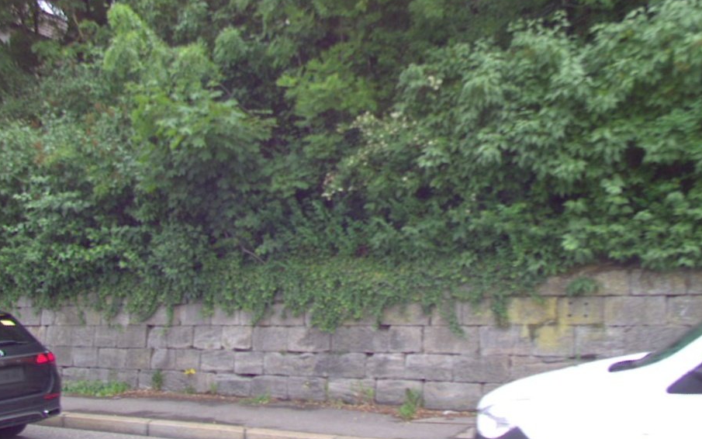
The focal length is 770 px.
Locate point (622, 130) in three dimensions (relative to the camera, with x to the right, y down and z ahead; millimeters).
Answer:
(2476, -774, 7530)

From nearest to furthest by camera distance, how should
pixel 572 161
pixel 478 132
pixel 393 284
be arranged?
1. pixel 572 161
2. pixel 478 132
3. pixel 393 284

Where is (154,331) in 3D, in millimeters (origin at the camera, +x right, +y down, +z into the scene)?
(-2674, 1467, 10249)

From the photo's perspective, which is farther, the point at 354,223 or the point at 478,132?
the point at 354,223

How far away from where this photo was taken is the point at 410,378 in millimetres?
8489

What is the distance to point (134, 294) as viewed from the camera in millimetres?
10369

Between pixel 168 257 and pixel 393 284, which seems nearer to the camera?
pixel 393 284

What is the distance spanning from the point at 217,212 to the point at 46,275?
128 inches

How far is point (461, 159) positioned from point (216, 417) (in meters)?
3.72

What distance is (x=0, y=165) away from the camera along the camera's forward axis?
11.3 metres

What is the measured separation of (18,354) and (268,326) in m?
3.36

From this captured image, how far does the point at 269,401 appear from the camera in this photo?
29.8 ft

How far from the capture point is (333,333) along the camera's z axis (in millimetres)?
8979

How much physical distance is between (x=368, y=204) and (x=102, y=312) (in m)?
4.22

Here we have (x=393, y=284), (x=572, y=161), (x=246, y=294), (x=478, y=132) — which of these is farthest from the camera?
(x=246, y=294)

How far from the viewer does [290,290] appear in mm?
9176

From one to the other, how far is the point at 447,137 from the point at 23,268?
659 cm

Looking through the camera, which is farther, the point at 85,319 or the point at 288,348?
the point at 85,319

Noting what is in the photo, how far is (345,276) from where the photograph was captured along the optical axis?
29.5 ft

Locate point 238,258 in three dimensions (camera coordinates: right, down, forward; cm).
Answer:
(-143, 48, 970)

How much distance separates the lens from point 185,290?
9.93 meters

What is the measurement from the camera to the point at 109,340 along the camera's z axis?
10.5 metres

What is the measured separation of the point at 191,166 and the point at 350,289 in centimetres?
235
